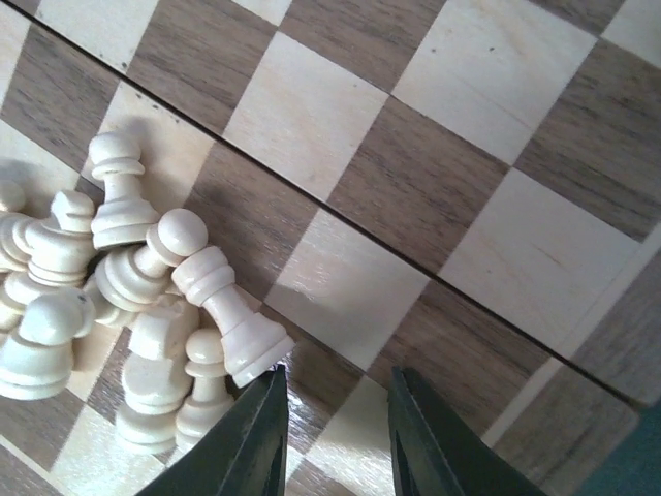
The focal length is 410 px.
Pointing the fingers straight at the board located at (485, 72) calls for a shift of 3 centimeters right and 7 centimeters up.
Measured along the approach axis, the fingertips are short of the board located at (485, 72) by 2 centimeters.
